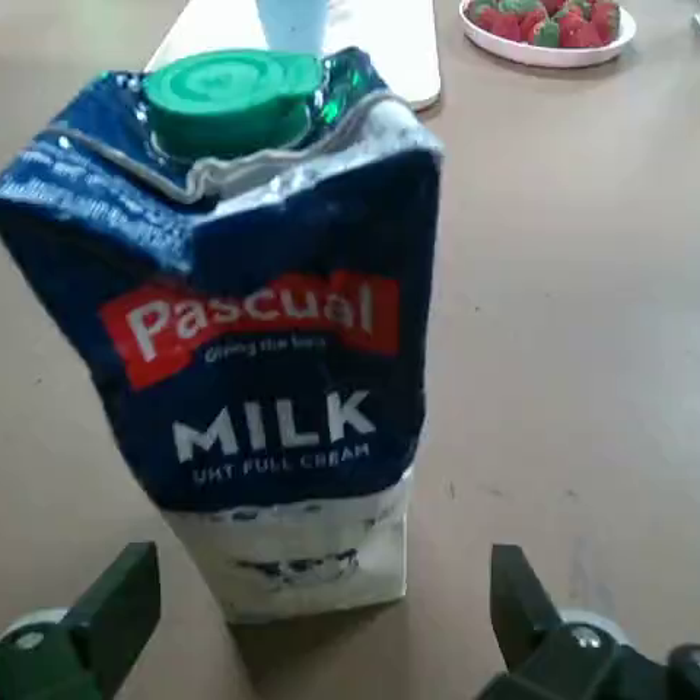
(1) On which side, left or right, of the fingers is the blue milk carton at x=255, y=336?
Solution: Left
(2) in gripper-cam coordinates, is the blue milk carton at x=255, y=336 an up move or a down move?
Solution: Up
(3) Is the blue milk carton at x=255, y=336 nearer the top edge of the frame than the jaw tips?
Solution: Yes
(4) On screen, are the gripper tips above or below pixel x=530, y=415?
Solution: Below
